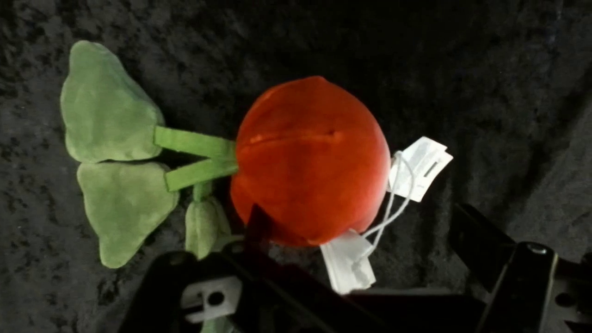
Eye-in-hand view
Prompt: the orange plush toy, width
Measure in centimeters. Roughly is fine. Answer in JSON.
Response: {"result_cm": 7}

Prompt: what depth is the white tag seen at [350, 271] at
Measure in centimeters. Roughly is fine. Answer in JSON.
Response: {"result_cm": 15}

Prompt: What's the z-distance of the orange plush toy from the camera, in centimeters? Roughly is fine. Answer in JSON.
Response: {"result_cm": 14}

